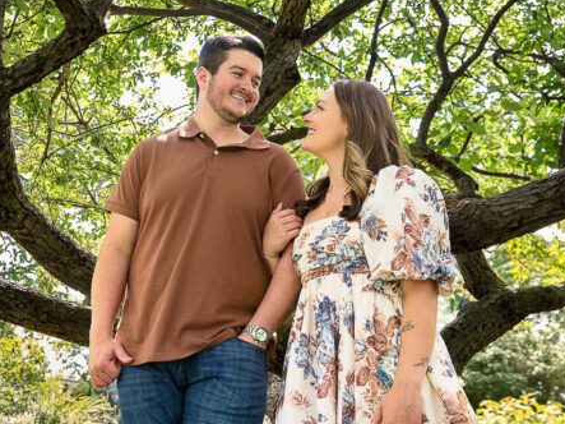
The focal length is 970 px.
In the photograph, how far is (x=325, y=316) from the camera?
2.72 m

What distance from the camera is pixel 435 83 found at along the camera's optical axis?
837 cm

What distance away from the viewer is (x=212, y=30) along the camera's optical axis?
762 centimetres

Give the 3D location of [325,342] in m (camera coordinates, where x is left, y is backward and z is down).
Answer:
(-0.11, -2.70, 0.35)

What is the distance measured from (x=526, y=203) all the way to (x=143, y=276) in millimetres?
1870

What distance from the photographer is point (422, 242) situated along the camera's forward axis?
8.49 feet

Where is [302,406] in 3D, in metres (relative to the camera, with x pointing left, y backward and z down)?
(-0.05, -2.68, 0.52)

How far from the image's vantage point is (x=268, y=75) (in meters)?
4.52

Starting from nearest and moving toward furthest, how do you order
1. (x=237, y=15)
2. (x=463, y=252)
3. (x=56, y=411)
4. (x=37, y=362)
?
1. (x=463, y=252)
2. (x=237, y=15)
3. (x=56, y=411)
4. (x=37, y=362)

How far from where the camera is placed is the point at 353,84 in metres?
2.84

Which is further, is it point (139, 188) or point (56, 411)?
point (56, 411)

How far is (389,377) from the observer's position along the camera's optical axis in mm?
2634

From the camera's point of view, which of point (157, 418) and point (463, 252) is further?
point (463, 252)

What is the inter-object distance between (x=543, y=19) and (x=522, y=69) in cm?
41

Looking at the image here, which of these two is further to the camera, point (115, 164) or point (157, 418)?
point (115, 164)

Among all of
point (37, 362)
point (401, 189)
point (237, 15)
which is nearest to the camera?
point (401, 189)

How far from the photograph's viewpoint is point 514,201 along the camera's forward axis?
406 cm

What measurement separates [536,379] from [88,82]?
48.2 feet

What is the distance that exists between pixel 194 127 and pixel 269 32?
2195 millimetres

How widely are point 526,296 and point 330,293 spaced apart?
241cm

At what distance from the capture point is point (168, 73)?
7832mm

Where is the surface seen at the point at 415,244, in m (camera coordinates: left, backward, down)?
(-0.34, -2.58, 0.08)

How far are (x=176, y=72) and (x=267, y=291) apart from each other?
5.24 metres
